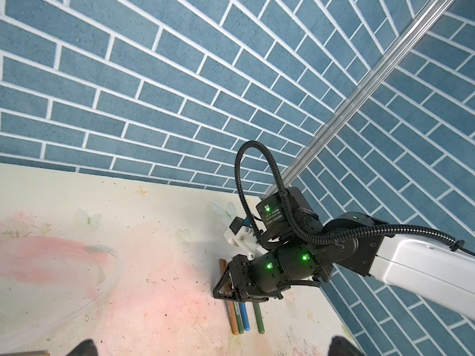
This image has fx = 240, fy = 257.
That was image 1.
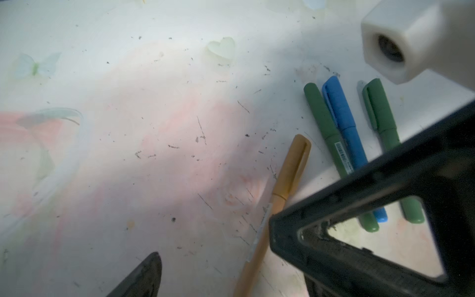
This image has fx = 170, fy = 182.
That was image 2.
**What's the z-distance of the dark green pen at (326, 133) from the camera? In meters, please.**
0.158 metres

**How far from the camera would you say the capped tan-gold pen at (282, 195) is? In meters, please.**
0.138 metres

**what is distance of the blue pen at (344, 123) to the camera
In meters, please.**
0.159 metres

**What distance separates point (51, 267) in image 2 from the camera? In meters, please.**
0.119 metres

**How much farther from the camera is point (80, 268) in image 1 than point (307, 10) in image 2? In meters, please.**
0.107 metres

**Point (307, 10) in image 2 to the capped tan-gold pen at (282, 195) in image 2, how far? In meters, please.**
0.243 metres

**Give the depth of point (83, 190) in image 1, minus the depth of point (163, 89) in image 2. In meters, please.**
0.264 metres

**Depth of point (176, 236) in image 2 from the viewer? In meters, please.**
0.129 metres

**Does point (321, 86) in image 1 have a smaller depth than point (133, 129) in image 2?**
no

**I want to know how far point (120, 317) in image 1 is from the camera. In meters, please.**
0.318 metres

